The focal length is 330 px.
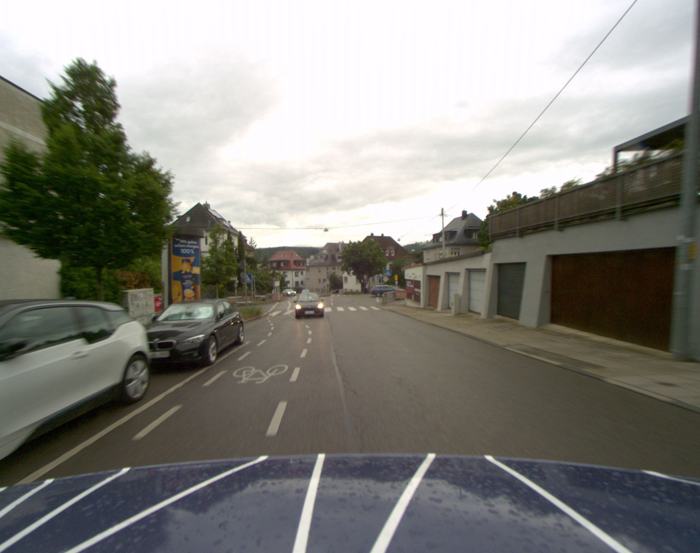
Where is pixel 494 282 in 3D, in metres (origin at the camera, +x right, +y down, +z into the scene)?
(6.14, 0.28, 14.64)

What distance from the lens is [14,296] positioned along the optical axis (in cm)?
855

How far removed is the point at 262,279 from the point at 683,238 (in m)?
39.1

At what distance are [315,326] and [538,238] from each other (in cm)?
924

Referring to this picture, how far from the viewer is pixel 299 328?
1401 cm

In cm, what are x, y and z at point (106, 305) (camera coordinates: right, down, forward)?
(-962, 114, 1198)

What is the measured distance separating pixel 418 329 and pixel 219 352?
27.5 ft

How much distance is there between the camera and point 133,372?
176 inches

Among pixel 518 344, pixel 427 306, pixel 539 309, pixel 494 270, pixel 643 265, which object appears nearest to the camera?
pixel 643 265

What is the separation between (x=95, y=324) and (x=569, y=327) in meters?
11.9

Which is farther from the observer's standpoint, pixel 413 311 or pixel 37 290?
pixel 413 311

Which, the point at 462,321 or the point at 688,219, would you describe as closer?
the point at 688,219

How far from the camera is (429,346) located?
31.1 ft

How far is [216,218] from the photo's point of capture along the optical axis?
144ft

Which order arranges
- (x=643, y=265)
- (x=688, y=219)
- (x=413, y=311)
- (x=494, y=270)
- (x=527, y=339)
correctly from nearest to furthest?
(x=688, y=219)
(x=643, y=265)
(x=527, y=339)
(x=494, y=270)
(x=413, y=311)

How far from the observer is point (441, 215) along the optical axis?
3544 cm

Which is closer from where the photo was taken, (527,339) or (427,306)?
(527,339)

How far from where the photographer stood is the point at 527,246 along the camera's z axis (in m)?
12.4

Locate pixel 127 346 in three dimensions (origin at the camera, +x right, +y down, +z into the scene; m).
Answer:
(-3.29, 1.04, 4.48)

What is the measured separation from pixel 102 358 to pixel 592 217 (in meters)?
11.2

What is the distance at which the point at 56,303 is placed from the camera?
9.98 meters

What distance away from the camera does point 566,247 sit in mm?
10313

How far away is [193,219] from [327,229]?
76.6 feet
